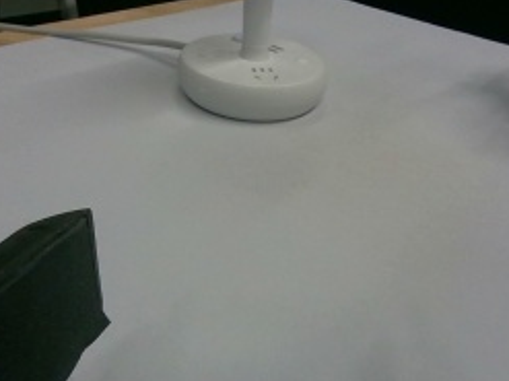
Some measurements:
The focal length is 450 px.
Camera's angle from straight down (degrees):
54°
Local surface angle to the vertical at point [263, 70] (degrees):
88°
